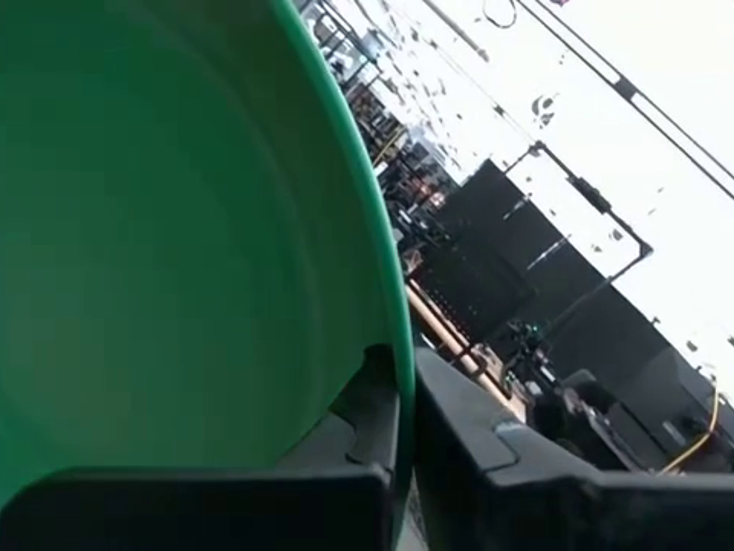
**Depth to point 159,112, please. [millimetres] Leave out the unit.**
132

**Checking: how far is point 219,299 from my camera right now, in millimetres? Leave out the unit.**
143

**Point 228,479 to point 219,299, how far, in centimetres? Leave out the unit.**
11.4

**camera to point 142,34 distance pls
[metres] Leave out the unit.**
0.122

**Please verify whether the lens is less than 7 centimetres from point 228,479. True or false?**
True

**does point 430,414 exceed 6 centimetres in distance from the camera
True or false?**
True

